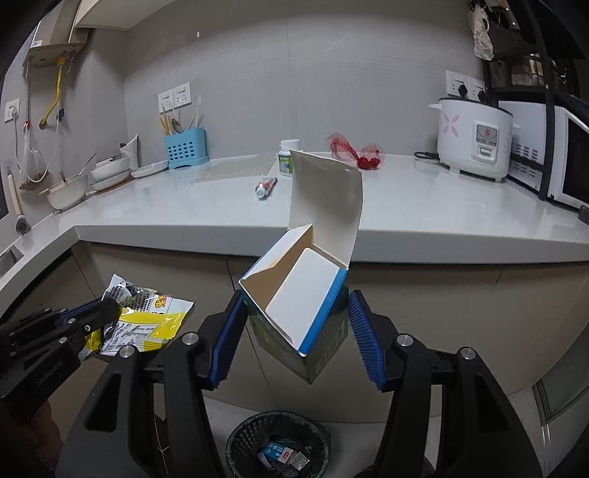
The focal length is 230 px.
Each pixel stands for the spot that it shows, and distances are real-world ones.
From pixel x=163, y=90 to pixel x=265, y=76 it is 0.44 metres.
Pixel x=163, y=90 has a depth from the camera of 0.63 metres.
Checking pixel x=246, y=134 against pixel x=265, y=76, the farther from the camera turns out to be pixel x=246, y=134.
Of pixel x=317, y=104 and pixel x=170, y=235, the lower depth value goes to pixel x=170, y=235.
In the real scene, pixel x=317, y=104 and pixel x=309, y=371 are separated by 0.71 metres, point to point.
